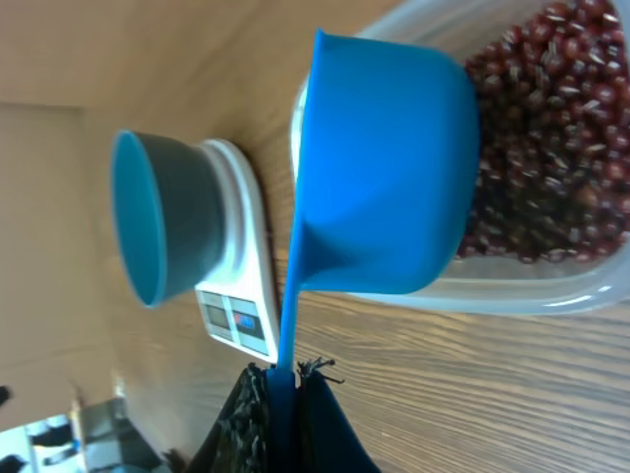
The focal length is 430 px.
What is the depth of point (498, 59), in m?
0.163
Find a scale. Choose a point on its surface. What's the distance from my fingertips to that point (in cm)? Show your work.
Where the fingertips would meet: pixel (293, 391), depth ≈ 9.5 cm
Scale: pixel (235, 293), depth ≈ 42.9 cm
Forward = object depth − fingertip depth = 42.9 − 9.5 = 33.4 cm
Right of the fingertips ≈ -5.9 cm
Down from the fingertips ≈ 2.4 cm
Straight-line distance = √(forward² + right² + down²) = √(33.4² + (-5.9)² + 2.4²) = 34.0 cm
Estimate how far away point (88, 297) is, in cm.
110.7
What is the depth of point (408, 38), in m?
0.173
